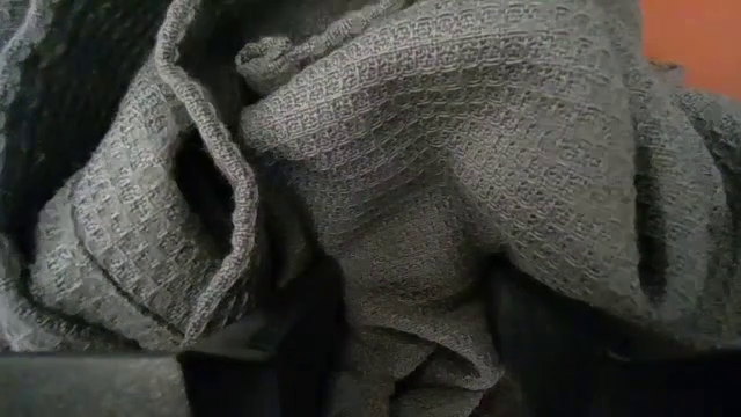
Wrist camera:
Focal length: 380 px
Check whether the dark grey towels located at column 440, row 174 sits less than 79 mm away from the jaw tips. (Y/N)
Y.

